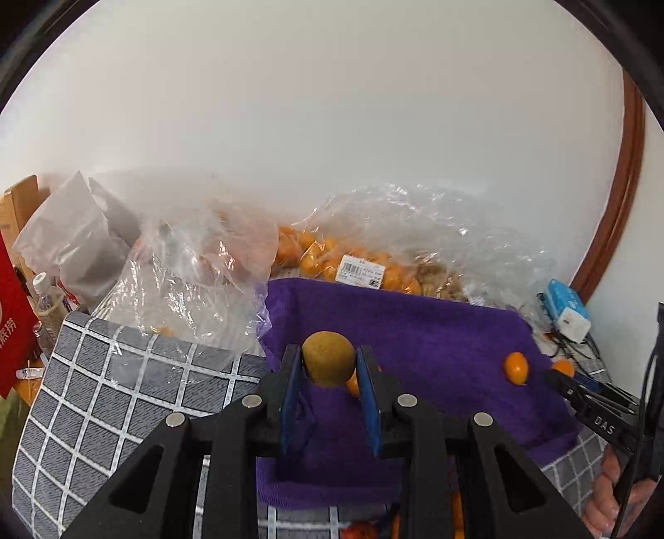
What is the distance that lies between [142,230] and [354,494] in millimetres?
326

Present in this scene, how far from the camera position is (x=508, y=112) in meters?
0.26

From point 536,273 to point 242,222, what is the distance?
0.49m

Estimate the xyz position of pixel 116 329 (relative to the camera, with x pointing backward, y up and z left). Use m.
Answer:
(-0.183, -0.042, 0.207)

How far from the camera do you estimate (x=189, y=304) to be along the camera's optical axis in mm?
222

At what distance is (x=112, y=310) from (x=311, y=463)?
0.765 ft

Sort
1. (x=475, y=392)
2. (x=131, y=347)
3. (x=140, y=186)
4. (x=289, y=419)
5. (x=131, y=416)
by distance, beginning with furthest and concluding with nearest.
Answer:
1. (x=140, y=186)
2. (x=475, y=392)
3. (x=131, y=347)
4. (x=131, y=416)
5. (x=289, y=419)

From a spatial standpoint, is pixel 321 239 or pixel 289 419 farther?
pixel 321 239

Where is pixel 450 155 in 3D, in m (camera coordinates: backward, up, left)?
(-0.323, 0.206, -0.191)

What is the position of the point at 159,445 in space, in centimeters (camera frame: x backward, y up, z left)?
(-5.1, -4.6, 4.9)

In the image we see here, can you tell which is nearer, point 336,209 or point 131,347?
point 131,347

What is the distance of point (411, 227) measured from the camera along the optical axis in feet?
1.14

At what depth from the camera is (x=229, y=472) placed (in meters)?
0.05

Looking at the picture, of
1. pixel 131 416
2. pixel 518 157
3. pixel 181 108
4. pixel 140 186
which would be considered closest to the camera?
pixel 131 416

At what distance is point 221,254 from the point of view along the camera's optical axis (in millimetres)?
249

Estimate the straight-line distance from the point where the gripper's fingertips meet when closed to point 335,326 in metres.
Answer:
0.13

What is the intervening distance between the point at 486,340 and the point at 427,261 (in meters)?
0.14

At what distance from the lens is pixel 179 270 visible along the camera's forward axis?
0.23 meters

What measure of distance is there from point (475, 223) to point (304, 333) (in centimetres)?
31.9

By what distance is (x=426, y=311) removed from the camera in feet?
0.93

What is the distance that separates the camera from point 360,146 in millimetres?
327

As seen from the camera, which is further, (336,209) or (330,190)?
(330,190)

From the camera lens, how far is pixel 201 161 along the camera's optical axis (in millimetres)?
332

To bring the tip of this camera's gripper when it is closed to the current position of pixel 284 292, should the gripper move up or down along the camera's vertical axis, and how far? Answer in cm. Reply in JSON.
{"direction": "up", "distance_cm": 3.0}

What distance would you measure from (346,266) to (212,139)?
0.28m

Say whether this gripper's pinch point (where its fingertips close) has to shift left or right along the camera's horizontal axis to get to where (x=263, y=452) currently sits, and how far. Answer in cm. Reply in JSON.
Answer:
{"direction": "left", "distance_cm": 2.0}

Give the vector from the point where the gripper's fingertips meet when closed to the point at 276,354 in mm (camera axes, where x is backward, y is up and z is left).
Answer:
(-55, -16, 38)
